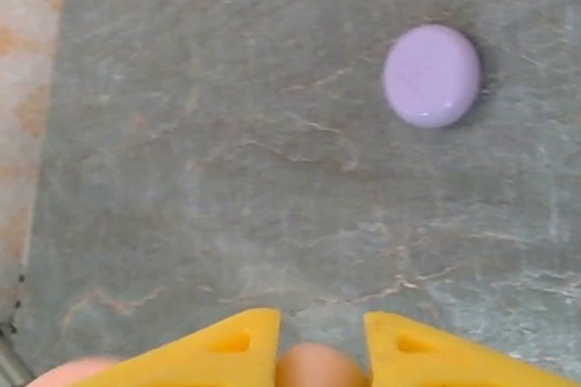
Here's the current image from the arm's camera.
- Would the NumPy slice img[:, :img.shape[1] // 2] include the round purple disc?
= no
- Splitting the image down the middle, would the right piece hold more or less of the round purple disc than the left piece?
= more
